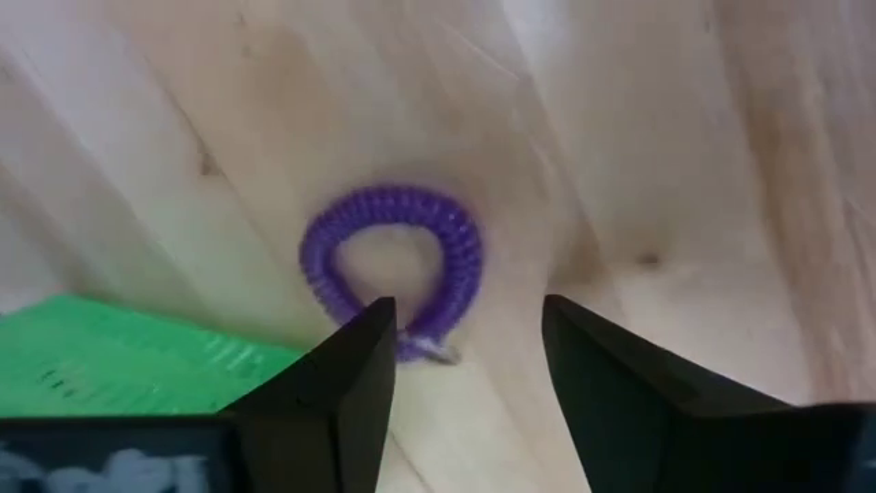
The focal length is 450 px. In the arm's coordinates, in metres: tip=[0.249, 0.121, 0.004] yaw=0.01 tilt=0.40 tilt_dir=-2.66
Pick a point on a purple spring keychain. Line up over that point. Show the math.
Purple spring keychain: pixel (393, 274)
Spot straight below the gripper: (491, 294)
Error right in the picture ≈ -0.028 m
Error up in the picture ≈ 0.001 m
Picture right, in the arm's axes = (cos(yaw), sin(yaw)) = (cos(0.01), sin(0.01)) = (1.000, 0.010)
Picture up, in the arm's axes = (-sin(yaw), cos(yaw)) = (-0.010, 1.000)
Move = error right × picture right + error up × picture up = -0.028 × (1.000, 0.010) + 0.001 × (-0.010, 1.000) = (-0.028, 0.001) m
New position = tip + move = (0.249, 0.121) + (-0.028, 0.001) = (0.221, 0.122) m
Length of the move = √((-0.028)² + 0.001²) = 0.028 m
Lined up already (within 0.02 m)? 0.028 ≥ 0.02, so no
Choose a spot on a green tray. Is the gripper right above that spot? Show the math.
Green tray: pixel (123, 364)
Spot straight below the gripper: (491, 294)
Error right in the picture ≈ -0.112 m
Error up in the picture ≈ -0.035 m
Picture right, in the arm's axes = (cos(yaw), sin(yaw)) = (cos(0.01), sin(0.01)) = (1.000, 0.010)
Picture up, in the arm's axes = (-sin(yaw), cos(yaw)) = (-0.010, 1.000)
Move = error right × picture right + error up × picture up = -0.112 × (1.000, 0.010) + (-0.035) × (-0.010, 1.000) = (-0.112, -0.036) m
New position = tip + move = (0.249, 0.121) + (-0.112, -0.036) = (0.137, 0.085) m
Length of the move = √((-0.112)² + (-0.036)²) = 0.118 m
Lined up (within 0.02 m)? 0.118 ≥ 0.02, so no
